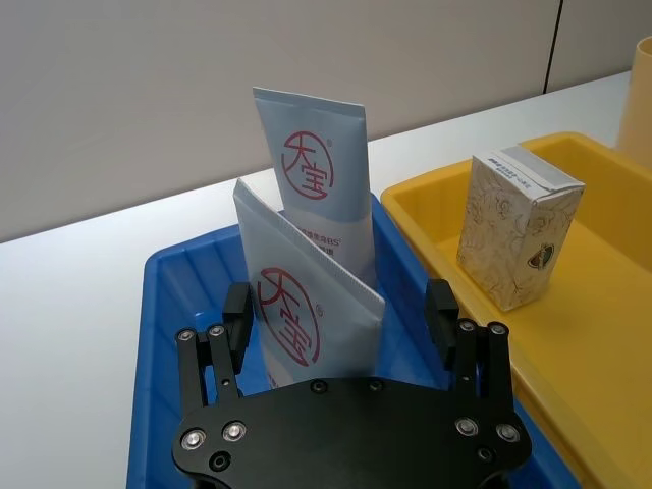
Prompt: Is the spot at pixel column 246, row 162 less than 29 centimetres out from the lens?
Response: no

